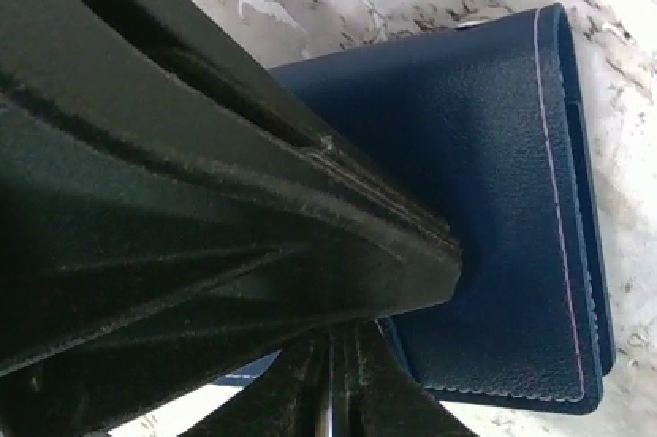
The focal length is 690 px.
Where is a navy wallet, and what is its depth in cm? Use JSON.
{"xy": [456, 102], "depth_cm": 12.2}
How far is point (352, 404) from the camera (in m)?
0.093
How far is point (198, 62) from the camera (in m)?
0.093
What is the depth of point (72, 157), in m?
0.080
